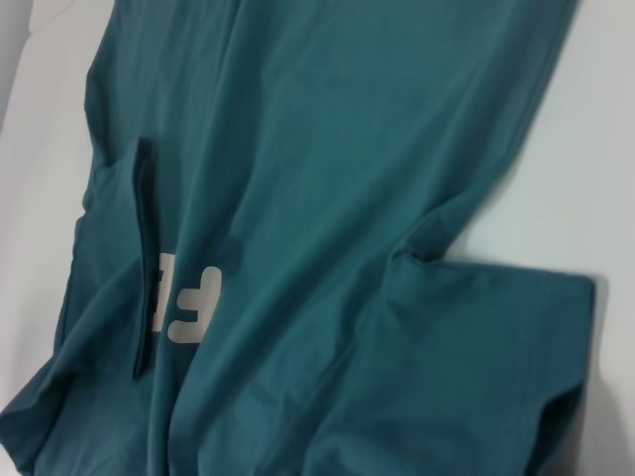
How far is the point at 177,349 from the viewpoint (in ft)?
1.17

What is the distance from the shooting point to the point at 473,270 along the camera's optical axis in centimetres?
23.5

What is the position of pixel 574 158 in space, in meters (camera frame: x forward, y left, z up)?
(0.222, -0.092, 0.030)

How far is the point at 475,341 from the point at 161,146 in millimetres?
313

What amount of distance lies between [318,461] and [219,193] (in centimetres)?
17.2

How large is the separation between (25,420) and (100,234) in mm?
155

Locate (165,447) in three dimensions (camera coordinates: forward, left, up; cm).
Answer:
(34.9, 9.1, -11.9)

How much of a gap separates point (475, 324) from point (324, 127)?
145 mm

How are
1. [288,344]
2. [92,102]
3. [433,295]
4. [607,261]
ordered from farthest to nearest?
[92,102]
[288,344]
[433,295]
[607,261]

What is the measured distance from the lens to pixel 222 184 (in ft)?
1.20

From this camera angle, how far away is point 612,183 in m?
0.21

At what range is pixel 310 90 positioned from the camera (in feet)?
1.12

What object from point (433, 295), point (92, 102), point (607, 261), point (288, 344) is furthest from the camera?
point (92, 102)

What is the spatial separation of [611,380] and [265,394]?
163mm

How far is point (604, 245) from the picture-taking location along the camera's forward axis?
0.21 metres

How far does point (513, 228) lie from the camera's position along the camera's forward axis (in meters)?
0.23

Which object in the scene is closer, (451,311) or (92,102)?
(451,311)

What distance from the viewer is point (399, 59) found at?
29.6 centimetres

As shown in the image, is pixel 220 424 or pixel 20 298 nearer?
pixel 220 424

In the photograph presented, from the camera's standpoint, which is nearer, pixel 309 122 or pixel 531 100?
pixel 531 100

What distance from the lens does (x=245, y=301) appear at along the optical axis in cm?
33.7

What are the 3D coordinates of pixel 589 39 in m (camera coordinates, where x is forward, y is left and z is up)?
(0.228, -0.100, 0.076)
